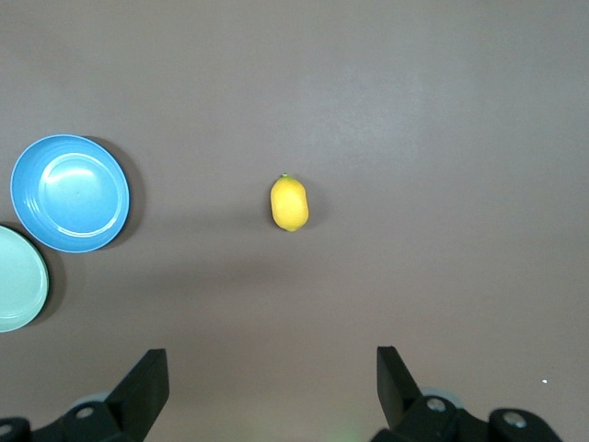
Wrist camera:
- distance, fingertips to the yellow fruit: 15.9 in
